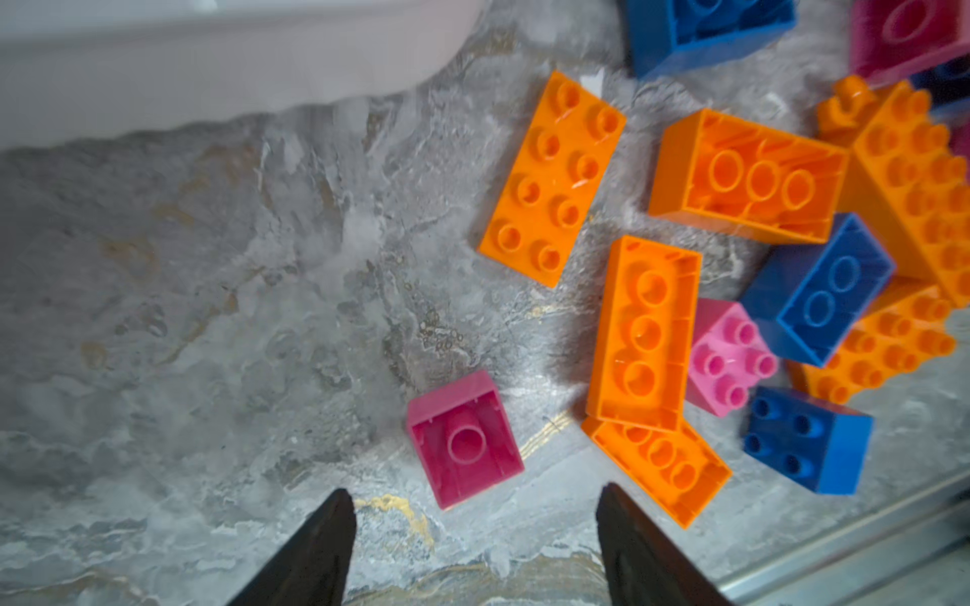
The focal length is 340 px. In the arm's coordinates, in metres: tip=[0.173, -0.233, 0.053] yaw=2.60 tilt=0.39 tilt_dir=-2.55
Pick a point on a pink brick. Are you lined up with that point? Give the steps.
Pink brick: pixel (459, 430)
Spot straight below the gripper: (459, 461)
Error right in the picture ≈ 0.001 m
Error up in the picture ≈ 0.009 m
Picture right, in the arm's axes = (cos(yaw), sin(yaw)) = (cos(2.60), sin(2.60)) = (-0.857, 0.516)
Picture up, in the arm's axes = (-sin(yaw), cos(yaw)) = (-0.516, -0.857)
Move = error right × picture right + error up × picture up = 0.001 × (-0.857, 0.516) + 0.009 × (-0.516, -0.857) = (-0.006, -0.007) m
Goal = tip + move = (0.173, -0.233) + (-0.006, -0.007) = (0.167, -0.240) m
Distance to move = √((-0.006)² + (-0.007)²) = 0.009 m
Lined up (within 0.02 m)? 0.009 < 0.02, so yes
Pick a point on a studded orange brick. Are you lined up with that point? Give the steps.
Studded orange brick: pixel (638, 384)
Spot straight below the gripper: (459, 461)
Error right in the picture ≈ 0.069 m
Error up in the picture ≈ 0.022 m
Picture right, in the arm's axes = (cos(yaw), sin(yaw)) = (cos(2.60), sin(2.60)) = (-0.857, 0.516)
Picture up, in the arm's axes = (-sin(yaw), cos(yaw)) = (-0.516, -0.857)
Move = error right × picture right + error up × picture up = 0.069 × (-0.857, 0.516) + 0.022 × (-0.516, -0.857) = (-0.070, 0.017) m
Goal = tip + move = (0.173, -0.233) + (-0.070, 0.017) = (0.103, -0.216) m
Distance to move = √((-0.070)² + 0.017²) = 0.072 m
Lined up (within 0.02 m)? 0.072 ≥ 0.02, so no
